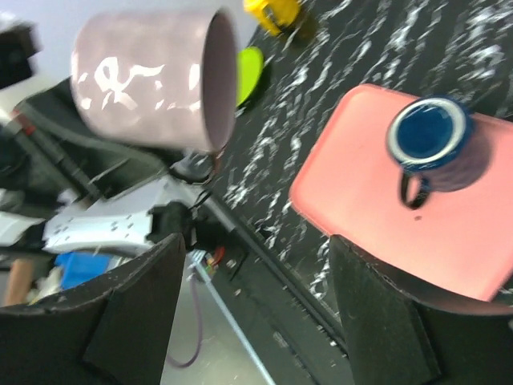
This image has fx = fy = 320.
Teleop here — fingers closer to the pink mug or the pink tray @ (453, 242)? -> the pink mug
